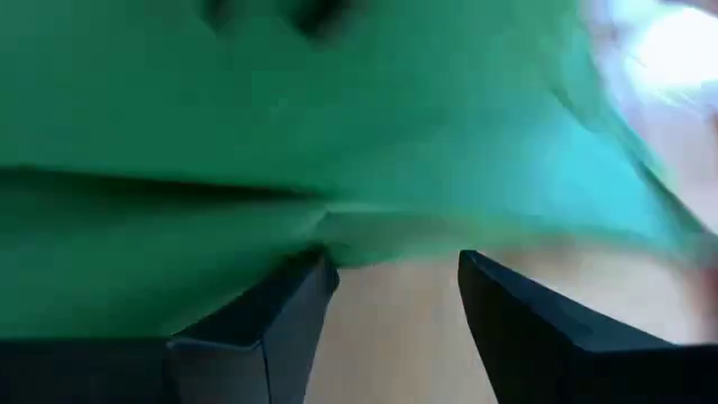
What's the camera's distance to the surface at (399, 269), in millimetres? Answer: 112 mm
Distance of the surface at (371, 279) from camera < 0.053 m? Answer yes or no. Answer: No
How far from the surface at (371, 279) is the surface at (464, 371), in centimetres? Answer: 4.0 cm
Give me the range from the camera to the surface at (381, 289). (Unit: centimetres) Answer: 10.9 cm
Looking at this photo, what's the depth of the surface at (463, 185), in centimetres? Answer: 13.3 cm
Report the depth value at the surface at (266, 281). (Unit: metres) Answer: 0.080 m
